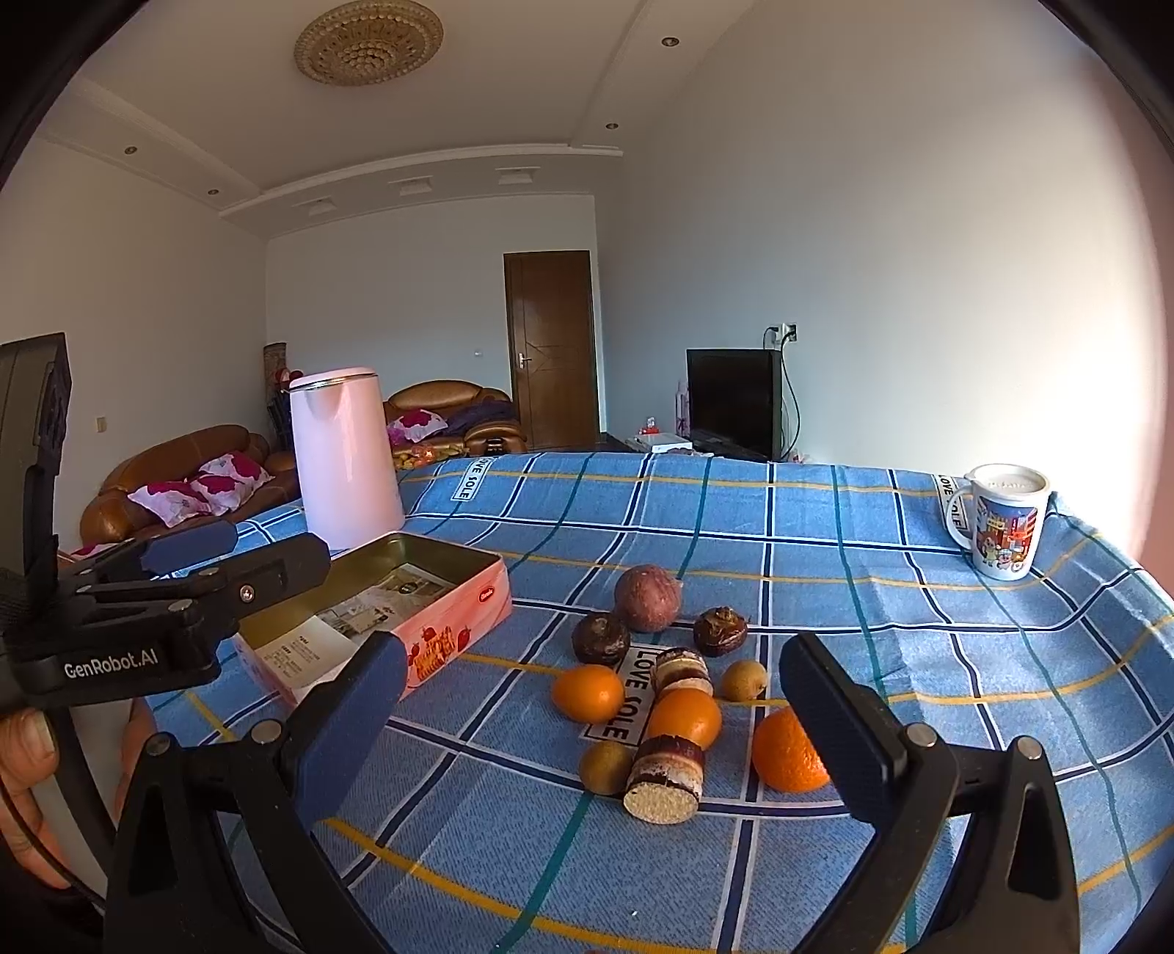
> Which is at a greater distance from the camera, the brown round fruit seen at (646, 591) or the biggest orange seen at (784, 756)?
When the brown round fruit seen at (646, 591) and the biggest orange seen at (784, 756) are compared by camera distance, the farther is the brown round fruit.
> Set the gripper width for the brown round fruit seen at (646, 591): how wide is it?
The true width of the brown round fruit seen at (646, 591) is 4.6 centimeters.
